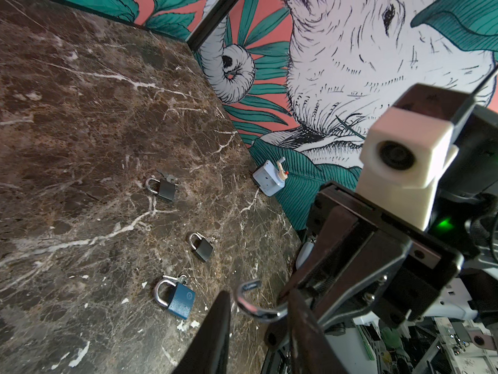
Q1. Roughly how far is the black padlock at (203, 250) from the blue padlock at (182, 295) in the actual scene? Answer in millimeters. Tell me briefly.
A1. Straight line: 80 millimeters.

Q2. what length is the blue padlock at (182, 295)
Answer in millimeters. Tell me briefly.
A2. My estimate is 61 millimeters.

